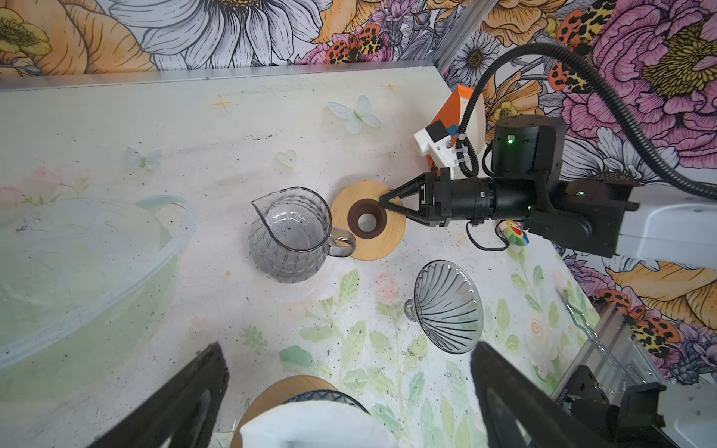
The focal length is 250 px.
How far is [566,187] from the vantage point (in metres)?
0.30

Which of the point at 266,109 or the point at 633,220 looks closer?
the point at 633,220

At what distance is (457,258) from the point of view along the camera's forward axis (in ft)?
1.55

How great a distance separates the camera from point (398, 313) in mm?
390

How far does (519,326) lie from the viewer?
465mm

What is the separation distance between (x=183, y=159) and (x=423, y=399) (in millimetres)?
468

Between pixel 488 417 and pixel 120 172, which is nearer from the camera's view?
pixel 488 417

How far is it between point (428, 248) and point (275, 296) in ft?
0.91

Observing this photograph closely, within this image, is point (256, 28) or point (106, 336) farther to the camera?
point (256, 28)

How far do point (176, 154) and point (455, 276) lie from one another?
43.3 cm

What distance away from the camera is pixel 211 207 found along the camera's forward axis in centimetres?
35.2

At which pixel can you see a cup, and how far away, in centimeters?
[333, 396], 14.9 centimeters

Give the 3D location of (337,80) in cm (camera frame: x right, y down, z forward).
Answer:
(-2.6, -27.2, 54.4)

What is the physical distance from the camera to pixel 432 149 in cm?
38.0

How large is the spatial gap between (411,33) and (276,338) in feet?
2.27

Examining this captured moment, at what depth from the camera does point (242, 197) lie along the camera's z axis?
1.225 feet

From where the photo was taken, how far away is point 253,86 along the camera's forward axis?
0.46 metres

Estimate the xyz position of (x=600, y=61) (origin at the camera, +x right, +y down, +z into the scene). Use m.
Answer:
(0.497, -0.283, 0.497)
